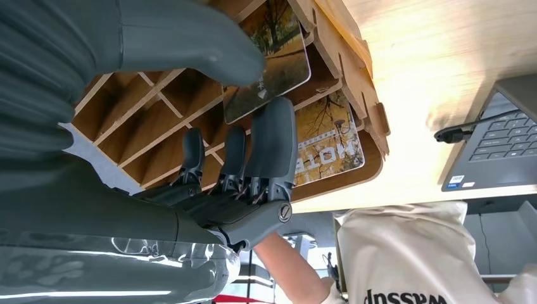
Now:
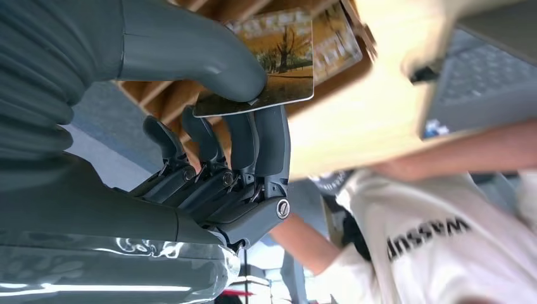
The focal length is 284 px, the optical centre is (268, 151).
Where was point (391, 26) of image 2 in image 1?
[418, 82]
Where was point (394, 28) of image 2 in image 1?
[422, 84]
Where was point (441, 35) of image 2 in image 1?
[477, 94]
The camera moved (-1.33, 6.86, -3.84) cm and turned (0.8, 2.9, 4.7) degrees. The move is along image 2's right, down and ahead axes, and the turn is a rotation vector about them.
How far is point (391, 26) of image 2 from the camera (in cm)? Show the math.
Same point in image 1: (418, 82)
Lens distortion: small
With the camera's turn undone = (418, 82) rotated by (-0.8, -2.9, -4.7) degrees = (394, 77)
Shift in y = 77 − 26 = 51 px
Pixels from centre = 77 − 151 = -74 px
Depth = (focal length × move down − pixels from centre × move ahead) / shift = (284 × 6.86 − (-74) × (-3.84)) / 51 = (1948.24 − 284.16) / 51 = 1664.08 / 51 = 32.6 cm
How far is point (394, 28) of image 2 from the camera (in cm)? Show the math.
Same point in image 1: (422, 84)
Lens distortion: small
With the camera's turn undone = (422, 84) rotated by (-0.8, -2.9, -4.7) degrees = (398, 78)
Shift in y = 78 − 28 = 50 px
Pixels from centre = 78 − 151 = -73 px
Depth = (focal length × move down − pixels from centre × move ahead) / shift = (284 × 6.86 − (-73) × (-3.84)) / 50 = (1948.24 − 280.32) / 50 = 1667.92 / 50 = 33.4 cm
